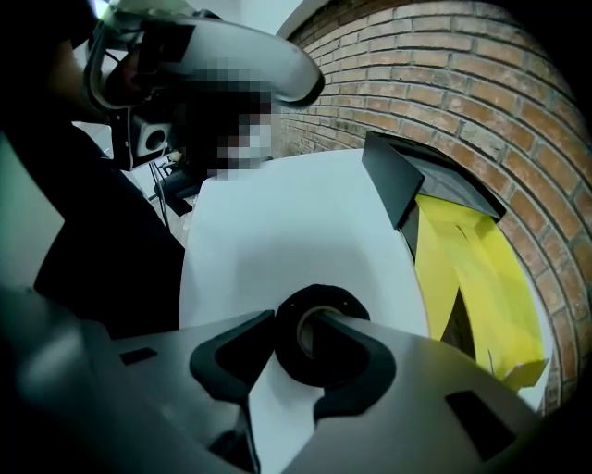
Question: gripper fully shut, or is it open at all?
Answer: It's at least partly open, with a visible gap between the two black fingers.

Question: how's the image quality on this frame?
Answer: It's a bit soft, with strong fisheye distortion, dark corners and a pixelated patch near the top left.

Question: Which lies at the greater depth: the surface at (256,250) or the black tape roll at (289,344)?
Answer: The surface at (256,250).

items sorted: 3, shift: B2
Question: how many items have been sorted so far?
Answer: 3 items have been sorted.

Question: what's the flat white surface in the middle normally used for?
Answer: It looks like a tabletop, normally used for setting things down and working on.

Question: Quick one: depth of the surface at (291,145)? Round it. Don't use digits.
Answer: One hundred twenty-three centimetres.

